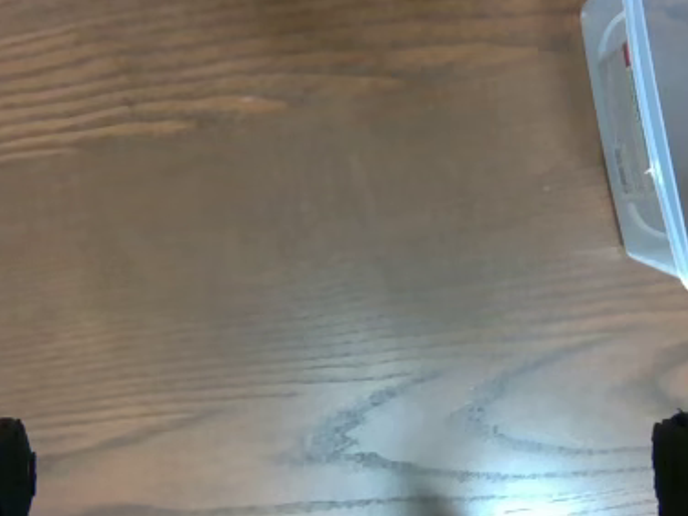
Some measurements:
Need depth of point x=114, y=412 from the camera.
39.4 cm
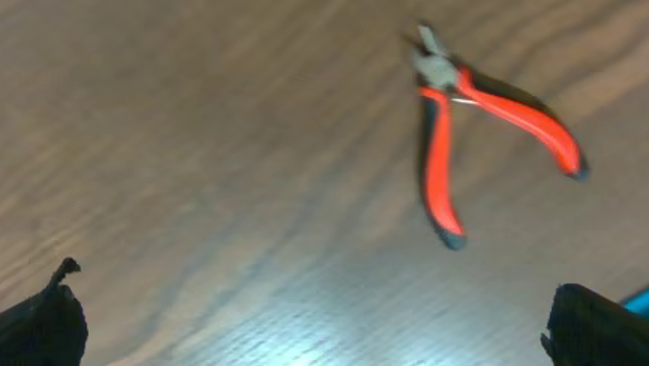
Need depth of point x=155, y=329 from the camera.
26.5 cm
